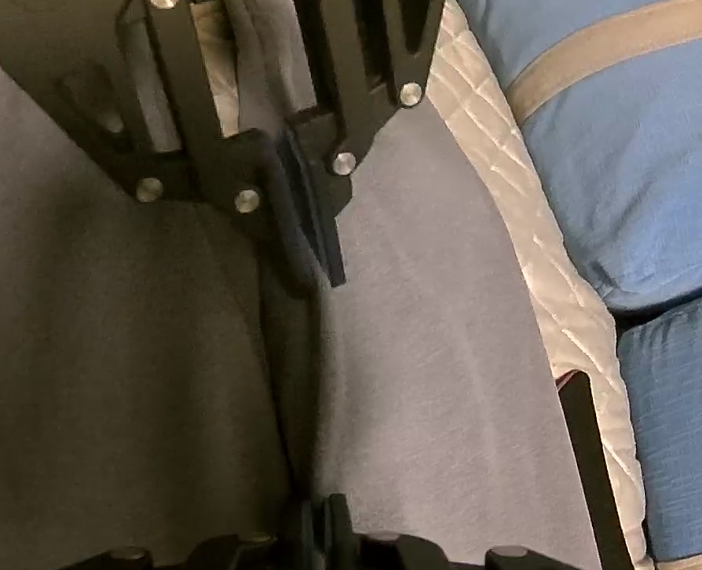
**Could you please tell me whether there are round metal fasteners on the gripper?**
Yes, there are round metal fasteners on the gripper.

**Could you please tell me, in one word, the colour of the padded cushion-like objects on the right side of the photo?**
Blue

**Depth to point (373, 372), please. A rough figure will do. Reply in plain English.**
I'd estimate 19 centimeters.

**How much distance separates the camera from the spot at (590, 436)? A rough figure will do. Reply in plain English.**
The spot at (590, 436) sits about 31 centimeters away.

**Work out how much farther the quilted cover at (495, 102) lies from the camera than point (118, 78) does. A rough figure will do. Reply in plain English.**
Roughly 35 centimeters.

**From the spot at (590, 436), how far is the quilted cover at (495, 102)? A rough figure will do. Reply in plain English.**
I'd say 29 centimeters.

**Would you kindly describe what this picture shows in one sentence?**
A dark gripper reaches over a piece of grey fabric that lies on a cream quilted cover, with cushion-like objects on the right.

